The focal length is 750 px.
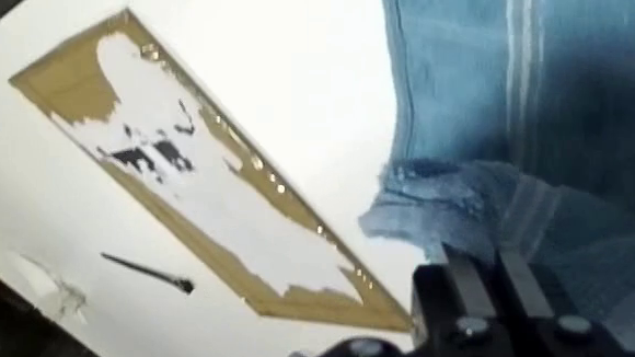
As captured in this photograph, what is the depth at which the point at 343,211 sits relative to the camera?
17.61 inches

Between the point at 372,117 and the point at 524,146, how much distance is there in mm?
80

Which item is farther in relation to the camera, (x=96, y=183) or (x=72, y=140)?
(x=96, y=183)

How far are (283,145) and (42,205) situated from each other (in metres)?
0.448

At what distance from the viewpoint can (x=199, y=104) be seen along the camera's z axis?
43.8 centimetres

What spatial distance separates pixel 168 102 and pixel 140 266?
14.11 inches

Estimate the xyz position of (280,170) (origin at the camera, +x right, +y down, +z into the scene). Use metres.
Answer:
(-0.022, -0.005, 0.451)

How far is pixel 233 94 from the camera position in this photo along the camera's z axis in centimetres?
41.3

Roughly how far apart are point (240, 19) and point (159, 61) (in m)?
0.086

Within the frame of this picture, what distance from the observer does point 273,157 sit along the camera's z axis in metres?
0.441

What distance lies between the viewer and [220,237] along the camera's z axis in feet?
1.911

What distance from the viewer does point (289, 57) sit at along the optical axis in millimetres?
358

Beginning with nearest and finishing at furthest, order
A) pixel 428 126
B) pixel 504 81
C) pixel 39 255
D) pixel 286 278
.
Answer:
pixel 504 81
pixel 428 126
pixel 286 278
pixel 39 255

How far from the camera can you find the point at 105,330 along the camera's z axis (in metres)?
1.148

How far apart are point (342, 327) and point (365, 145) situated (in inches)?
10.03

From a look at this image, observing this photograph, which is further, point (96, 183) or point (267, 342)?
point (267, 342)

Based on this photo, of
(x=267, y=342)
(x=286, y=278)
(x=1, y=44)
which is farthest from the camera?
(x=267, y=342)

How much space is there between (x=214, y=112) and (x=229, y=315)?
0.349m

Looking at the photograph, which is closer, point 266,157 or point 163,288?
point 266,157

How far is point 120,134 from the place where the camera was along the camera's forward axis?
529mm

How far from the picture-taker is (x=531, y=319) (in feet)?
0.426

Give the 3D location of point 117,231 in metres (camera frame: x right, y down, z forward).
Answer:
(-0.191, 0.051, 0.718)

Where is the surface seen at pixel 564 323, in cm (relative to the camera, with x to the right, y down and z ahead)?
(4.1, 2.4, 12.4)
